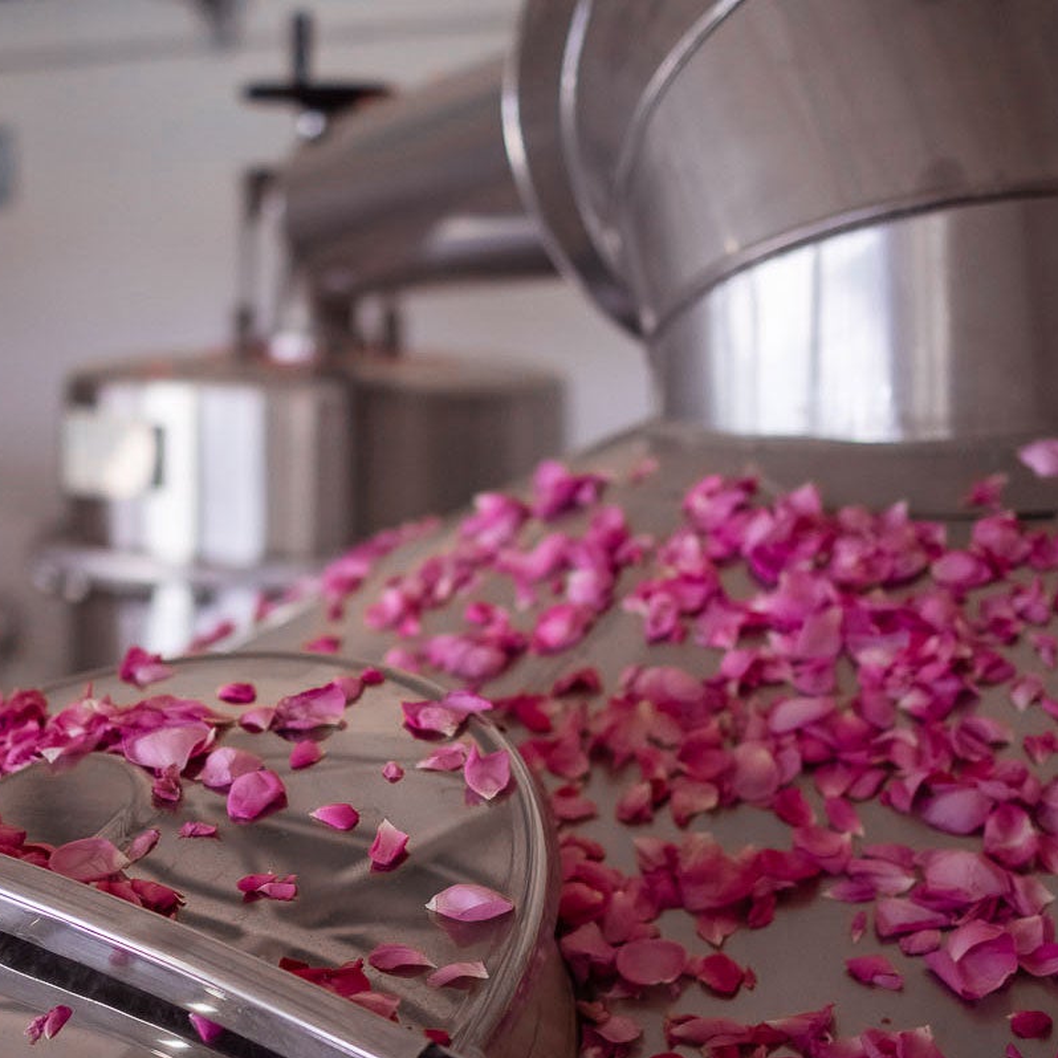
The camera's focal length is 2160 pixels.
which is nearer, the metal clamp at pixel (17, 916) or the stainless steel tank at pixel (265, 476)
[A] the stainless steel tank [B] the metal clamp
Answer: B
